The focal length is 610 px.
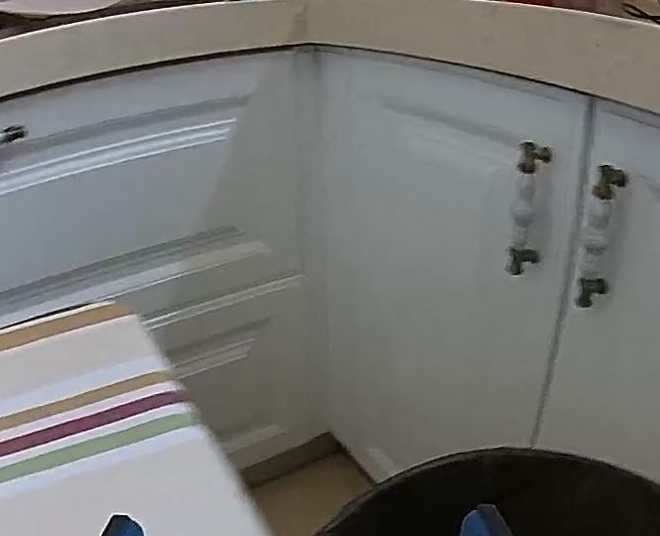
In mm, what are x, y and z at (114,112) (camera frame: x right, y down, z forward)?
(-232, -178, 629)

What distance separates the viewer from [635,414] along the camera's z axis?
45.6 centimetres

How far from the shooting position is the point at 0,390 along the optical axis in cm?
29.7

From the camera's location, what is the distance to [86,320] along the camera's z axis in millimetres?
365

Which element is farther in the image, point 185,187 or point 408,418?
point 408,418

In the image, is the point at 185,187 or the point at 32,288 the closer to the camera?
the point at 32,288

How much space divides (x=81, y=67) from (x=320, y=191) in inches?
13.82

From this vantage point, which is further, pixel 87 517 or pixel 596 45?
pixel 596 45

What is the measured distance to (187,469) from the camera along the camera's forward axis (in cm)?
24.3

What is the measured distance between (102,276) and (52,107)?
0.704 feet

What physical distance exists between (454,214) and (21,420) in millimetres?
453

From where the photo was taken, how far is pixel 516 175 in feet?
1.57

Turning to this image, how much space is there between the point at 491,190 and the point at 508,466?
28.7 centimetres

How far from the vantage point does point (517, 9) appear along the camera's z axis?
1.408 ft

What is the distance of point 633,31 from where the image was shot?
0.35 m

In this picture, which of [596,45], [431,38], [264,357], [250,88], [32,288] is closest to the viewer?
[596,45]

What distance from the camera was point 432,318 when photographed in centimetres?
67.9

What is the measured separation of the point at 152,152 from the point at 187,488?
1.688ft

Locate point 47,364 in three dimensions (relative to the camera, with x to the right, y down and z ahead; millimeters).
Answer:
(-162, 51, 319)

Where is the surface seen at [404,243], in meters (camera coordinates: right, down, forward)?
(0.084, -0.028, 0.690)

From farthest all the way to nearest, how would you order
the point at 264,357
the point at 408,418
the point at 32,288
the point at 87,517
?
the point at 264,357, the point at 408,418, the point at 32,288, the point at 87,517

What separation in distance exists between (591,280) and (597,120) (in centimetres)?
12.6

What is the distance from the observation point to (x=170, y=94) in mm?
657
